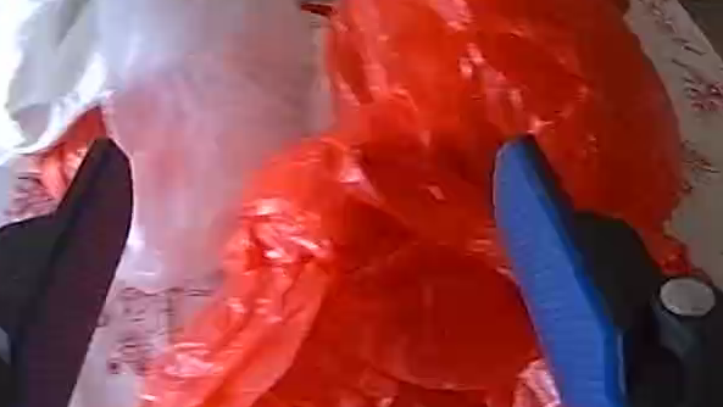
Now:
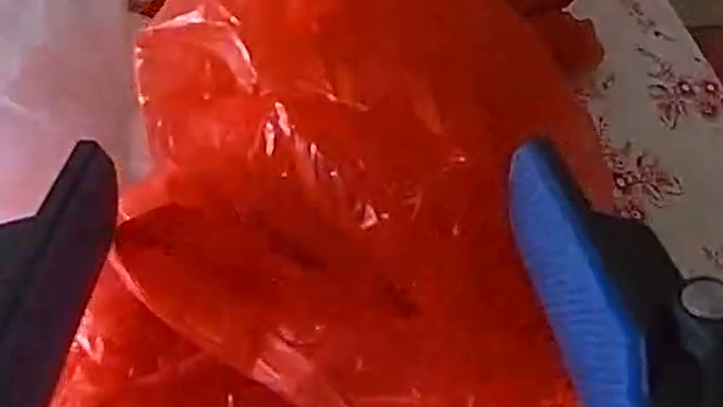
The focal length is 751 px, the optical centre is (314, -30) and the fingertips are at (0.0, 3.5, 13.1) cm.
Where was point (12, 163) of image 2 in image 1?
[226, 120]
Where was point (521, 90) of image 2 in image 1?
[624, 50]
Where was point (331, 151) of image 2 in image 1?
[513, 83]
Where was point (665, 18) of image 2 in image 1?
[694, 37]
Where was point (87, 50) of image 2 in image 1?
[275, 35]
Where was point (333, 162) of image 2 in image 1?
[514, 92]
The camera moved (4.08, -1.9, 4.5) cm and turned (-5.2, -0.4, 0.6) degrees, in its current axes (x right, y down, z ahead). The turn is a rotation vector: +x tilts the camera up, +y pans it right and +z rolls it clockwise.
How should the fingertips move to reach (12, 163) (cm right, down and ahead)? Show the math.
In image 1: (226, 120)
Lens distortion: too large to triangulate
Estimated depth ≈ 13.7 cm
Right of the camera ≈ -6.0 cm
Down from the camera ≈ 3.8 cm
From the fingertips = (right, down, depth) − fingertips = (-6.0, 3.8, 13.7) − (0.0, 3.5, 13.1) = (-6.0, 0.3, 0.6) cm
Between the fingers? no
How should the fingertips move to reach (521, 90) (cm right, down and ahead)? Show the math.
In image 1: (624, 50)
Lens distortion: large, but it mostly cancels out here
Without the rotation = (624, 50) rotated by (5.2, 0.4, -0.6) degrees = (629, -22)
Disparity in y = -22 − 90 = -112 px
Pixels from centre = -22 − (-30) = 8 px
Depth = (focal length × move down − pixels from centre × move ahead) ÷ disparity = (751 × (-1.9) − 8 × 4.5) ÷ (-112) = (-1426.9 − 36) ÷ (-112) = -1462.9 ÷ (-112) = 13.1 cm
Right of the camera = (x − centre x) × depth ÷ focal length = (521 − 314) × 13.1 ÷ 751 = 3.6 cm
Down from the camera = (y − centre y) × depth ÷ focal length = (90 − (-30)) × 13.1 ÷ 751 = 2.1 cm
From the fingertips = (right, down, depth) − fingertips = (3.6, 2.1, 13.1) − (0.0, 3.5, 13.1) = (3.6, -1.4, 0.0) cm
Between the fingers? maybe
